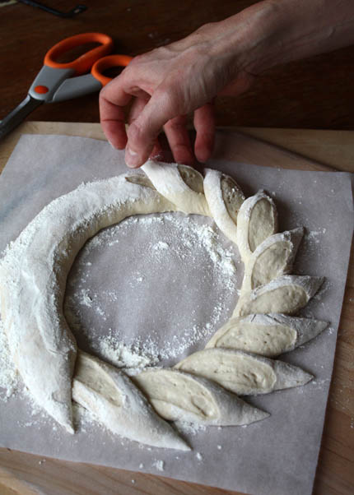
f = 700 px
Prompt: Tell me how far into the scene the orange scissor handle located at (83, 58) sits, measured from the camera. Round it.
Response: 66 cm

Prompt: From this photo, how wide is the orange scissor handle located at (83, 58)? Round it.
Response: 4 cm

